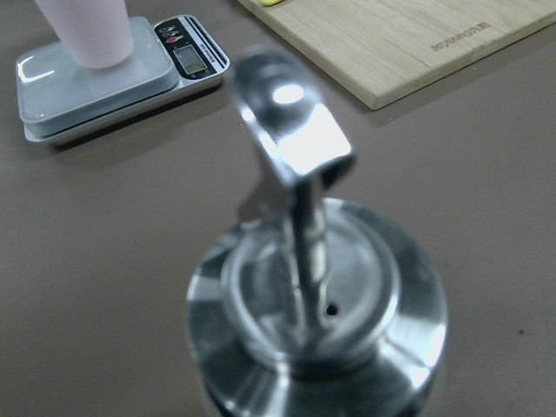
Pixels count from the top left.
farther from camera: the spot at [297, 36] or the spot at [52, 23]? spot at [297, 36]
